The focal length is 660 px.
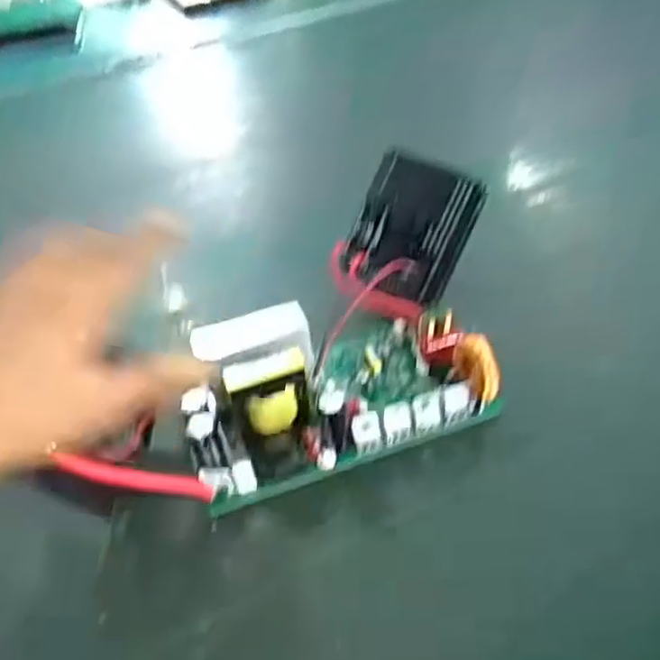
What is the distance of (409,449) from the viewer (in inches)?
15.77

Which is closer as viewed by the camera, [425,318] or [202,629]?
[202,629]

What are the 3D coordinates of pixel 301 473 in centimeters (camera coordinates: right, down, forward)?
(-1.7, 8.4, 38.9)

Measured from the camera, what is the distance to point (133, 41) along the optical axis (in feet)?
3.253

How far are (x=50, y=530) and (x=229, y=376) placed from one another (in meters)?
0.134

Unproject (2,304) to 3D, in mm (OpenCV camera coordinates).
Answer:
(-137, -11, 276)

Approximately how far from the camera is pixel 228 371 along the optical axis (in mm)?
378

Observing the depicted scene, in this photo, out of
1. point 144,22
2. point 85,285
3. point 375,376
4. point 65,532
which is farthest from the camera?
point 144,22

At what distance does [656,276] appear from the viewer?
46.40 inches

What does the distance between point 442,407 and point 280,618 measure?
152 mm

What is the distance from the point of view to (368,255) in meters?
0.479

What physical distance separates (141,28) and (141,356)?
834mm

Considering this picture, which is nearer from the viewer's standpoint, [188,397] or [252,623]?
[252,623]

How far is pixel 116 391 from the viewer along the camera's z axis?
31.3 centimetres

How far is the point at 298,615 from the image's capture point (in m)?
0.327

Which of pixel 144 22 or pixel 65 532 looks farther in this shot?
pixel 144 22

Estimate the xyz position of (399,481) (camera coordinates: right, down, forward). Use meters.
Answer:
(0.042, 0.091, 0.395)

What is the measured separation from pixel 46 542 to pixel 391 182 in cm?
33.4

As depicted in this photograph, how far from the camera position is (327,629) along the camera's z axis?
33.2cm

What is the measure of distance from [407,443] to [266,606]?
0.412 ft

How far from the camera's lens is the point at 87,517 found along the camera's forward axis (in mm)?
384

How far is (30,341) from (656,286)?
3.727 feet

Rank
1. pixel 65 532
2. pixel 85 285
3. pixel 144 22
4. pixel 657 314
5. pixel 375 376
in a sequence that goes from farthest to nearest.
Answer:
pixel 657 314 > pixel 144 22 > pixel 375 376 > pixel 65 532 > pixel 85 285
